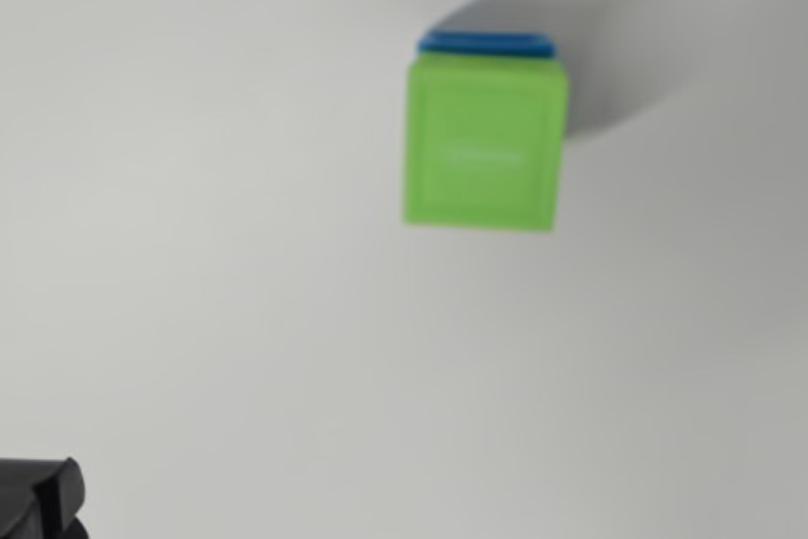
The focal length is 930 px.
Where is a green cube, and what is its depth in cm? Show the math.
Pixel: (487, 115)
Opposite edges: (408, 137), (561, 145)
Span in the image = sqrt((561 - 408)^2 + (145 - 137)^2) = 153 px
True span ≈ 5.2 cm
Distance from the camera = focal length * true span / span in the image = 930 * 5.2 / 153 = 31.6 cm
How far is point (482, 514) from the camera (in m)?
0.475
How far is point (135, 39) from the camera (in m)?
0.408
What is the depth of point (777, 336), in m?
0.446
